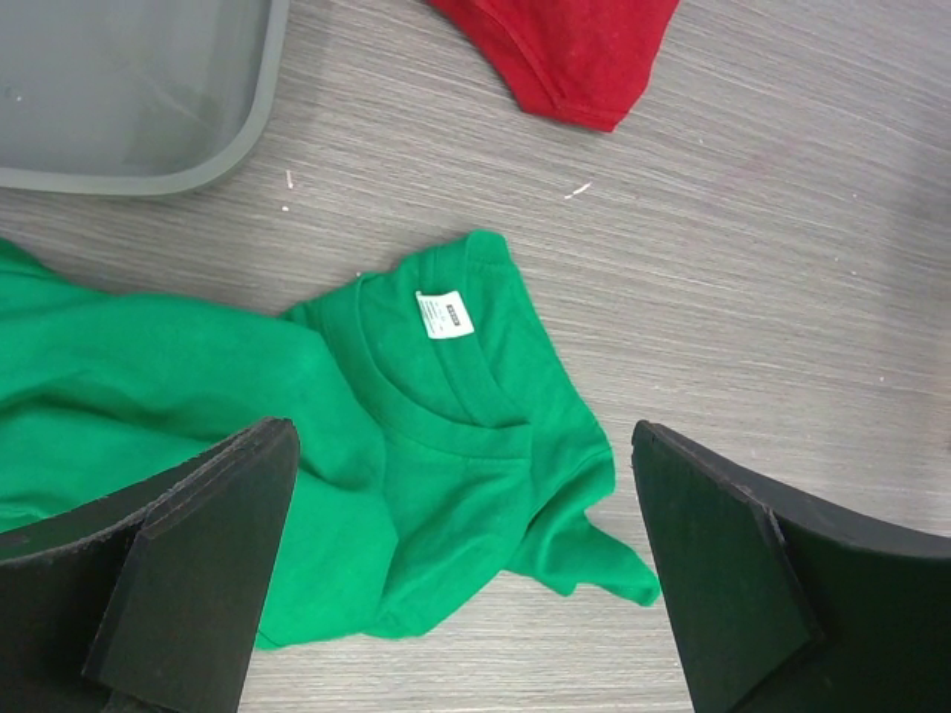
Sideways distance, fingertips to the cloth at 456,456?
0.008 metres left

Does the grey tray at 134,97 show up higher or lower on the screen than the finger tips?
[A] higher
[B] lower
A

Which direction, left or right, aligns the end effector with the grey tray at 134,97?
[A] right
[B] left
B

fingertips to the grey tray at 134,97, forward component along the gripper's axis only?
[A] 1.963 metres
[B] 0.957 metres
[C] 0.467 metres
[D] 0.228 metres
D

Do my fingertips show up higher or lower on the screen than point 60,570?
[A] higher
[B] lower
A

